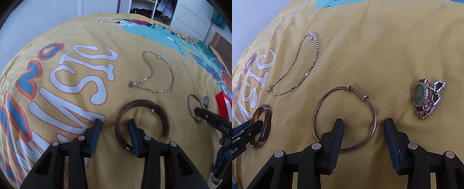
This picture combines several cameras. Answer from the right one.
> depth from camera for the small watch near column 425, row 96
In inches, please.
Measured from the camera, the small watch near column 425, row 96 is 3.8 inches away.
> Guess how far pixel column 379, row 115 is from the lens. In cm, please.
The distance between the lens and pixel column 379, row 115 is 10.8 centimetres.
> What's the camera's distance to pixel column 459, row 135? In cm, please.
Looking through the camera, pixel column 459, row 135 is about 6.9 centimetres away.
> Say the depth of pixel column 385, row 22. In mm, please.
Pixel column 385, row 22 sits 154 millimetres from the camera.
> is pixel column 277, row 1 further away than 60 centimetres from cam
Yep.
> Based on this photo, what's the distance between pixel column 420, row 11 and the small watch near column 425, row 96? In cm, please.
A string stretched from pixel column 420, row 11 to the small watch near column 425, row 96 would measure 14.3 centimetres.
